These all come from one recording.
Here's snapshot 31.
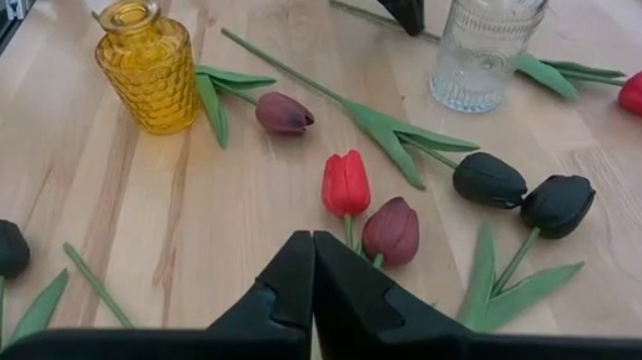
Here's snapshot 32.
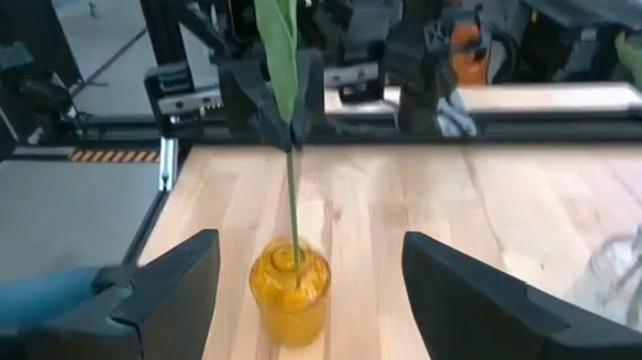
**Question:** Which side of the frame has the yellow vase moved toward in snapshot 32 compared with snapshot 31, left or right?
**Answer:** right

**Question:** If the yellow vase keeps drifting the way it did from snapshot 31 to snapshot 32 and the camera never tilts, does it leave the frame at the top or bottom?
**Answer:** bottom

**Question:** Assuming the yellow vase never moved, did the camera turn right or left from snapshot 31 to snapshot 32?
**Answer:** left

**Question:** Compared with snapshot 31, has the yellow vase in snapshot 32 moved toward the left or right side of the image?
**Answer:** right

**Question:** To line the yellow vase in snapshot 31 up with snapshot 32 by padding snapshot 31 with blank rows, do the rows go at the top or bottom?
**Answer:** top

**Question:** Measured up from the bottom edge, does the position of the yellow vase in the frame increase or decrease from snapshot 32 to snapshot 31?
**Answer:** increase

